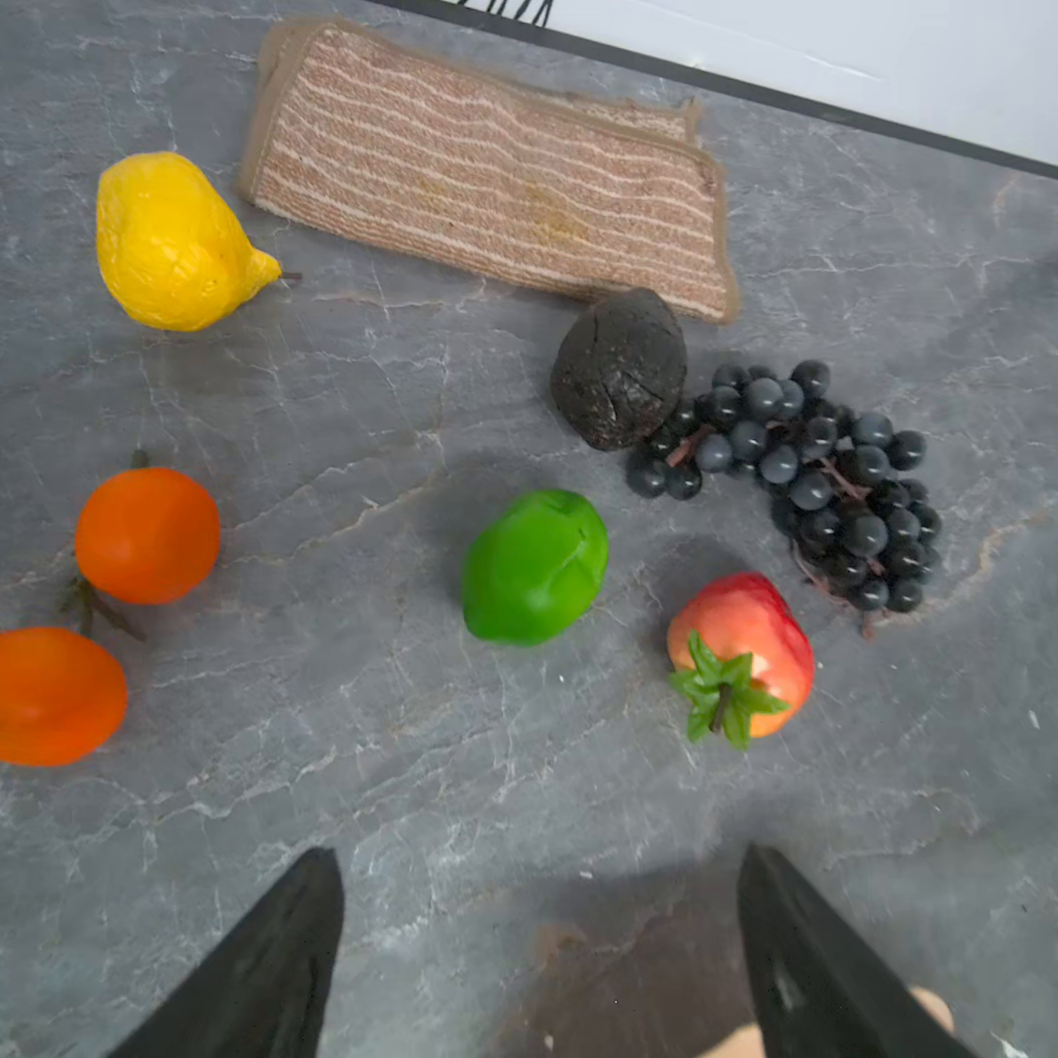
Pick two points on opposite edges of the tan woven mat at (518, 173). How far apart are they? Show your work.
Physical size ≈ 24.7 cm
Edge pixels: (254, 111), (725, 222)
Size in the image = √((725 - 254)² + (222 - 111)²) = 484 px
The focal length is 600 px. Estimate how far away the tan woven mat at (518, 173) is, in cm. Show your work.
Distance from the camera = focal length × physical size / size in the image = 600 × 24.7 / 484 = 30.6 cm
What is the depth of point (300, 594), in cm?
23.2
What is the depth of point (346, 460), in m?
0.252
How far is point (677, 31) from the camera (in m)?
0.396
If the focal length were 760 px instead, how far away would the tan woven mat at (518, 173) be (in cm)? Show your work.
Distance from the camera = focal length × physical size / size in the image = 760 × 24.7 / 484 = 38.8 cm
